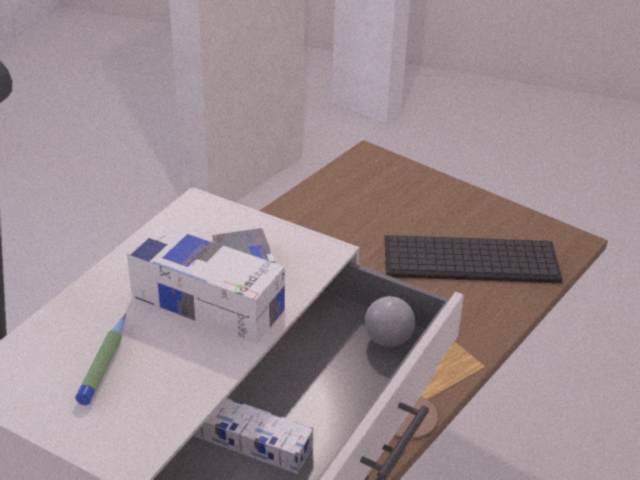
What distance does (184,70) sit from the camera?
10.753 feet

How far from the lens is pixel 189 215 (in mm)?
1368

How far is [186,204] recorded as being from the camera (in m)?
1.389

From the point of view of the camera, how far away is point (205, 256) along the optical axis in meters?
1.177

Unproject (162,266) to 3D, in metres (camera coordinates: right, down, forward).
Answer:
(-0.192, 0.032, 1.160)

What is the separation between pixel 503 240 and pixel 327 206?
398 millimetres

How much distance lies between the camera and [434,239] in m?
2.022

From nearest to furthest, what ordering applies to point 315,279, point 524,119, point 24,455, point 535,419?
point 24,455
point 315,279
point 535,419
point 524,119

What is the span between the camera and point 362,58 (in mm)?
4082

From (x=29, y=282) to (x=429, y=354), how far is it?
7.747ft

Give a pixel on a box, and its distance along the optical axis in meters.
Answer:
(258,435), 1.103 meters

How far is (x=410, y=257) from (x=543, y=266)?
0.896 ft

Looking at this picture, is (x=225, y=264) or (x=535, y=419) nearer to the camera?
(x=225, y=264)

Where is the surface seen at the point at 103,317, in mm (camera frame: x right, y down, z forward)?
(-270, 97, 1189)

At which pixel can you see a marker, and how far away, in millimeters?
[100,364], 1099 millimeters

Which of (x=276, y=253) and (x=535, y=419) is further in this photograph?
(x=535, y=419)

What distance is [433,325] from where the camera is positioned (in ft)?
3.947

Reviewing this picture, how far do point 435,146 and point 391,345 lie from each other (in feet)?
9.419

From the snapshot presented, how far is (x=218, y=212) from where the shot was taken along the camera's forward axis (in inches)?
54.14
